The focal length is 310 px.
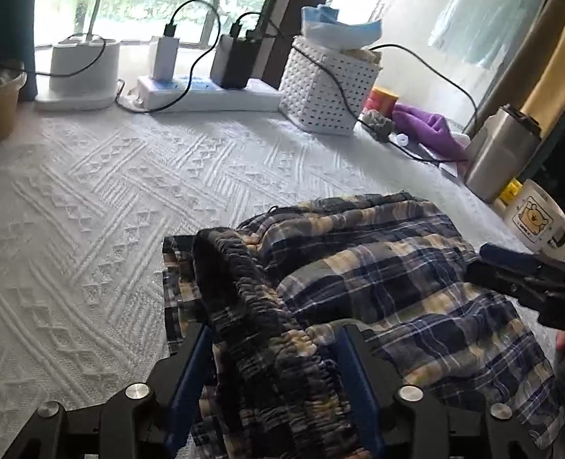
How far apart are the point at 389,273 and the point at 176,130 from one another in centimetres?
25.2

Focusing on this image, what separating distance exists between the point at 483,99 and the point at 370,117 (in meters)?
0.488

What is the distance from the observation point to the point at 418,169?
43.9cm

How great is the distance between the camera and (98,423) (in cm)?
6.0

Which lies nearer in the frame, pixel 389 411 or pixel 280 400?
pixel 389 411

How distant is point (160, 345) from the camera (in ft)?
0.454

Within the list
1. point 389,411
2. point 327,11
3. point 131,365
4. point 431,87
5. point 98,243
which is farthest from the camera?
point 431,87

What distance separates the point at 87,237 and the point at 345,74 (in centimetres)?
34.2

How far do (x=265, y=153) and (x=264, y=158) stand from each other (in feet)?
0.038

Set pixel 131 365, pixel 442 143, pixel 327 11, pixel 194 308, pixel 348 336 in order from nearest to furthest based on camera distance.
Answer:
pixel 348 336 → pixel 131 365 → pixel 194 308 → pixel 327 11 → pixel 442 143

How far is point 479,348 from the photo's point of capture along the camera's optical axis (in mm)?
145

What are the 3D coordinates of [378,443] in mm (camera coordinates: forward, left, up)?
(59, -23, -50)

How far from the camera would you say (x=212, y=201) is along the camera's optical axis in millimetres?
235

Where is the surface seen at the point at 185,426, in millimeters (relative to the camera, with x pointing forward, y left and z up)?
(69, 26, -52)

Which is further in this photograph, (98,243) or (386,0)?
(386,0)

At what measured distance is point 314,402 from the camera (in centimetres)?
9.6

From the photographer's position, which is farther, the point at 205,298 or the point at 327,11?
the point at 327,11

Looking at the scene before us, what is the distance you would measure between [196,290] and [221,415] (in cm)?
6.4

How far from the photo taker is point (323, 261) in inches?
5.94

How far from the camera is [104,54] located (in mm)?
282

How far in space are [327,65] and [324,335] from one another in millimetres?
332

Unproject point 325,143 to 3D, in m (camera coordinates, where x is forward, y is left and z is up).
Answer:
(0.390, -0.055, 0.111)

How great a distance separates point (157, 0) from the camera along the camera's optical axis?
56.29 inches
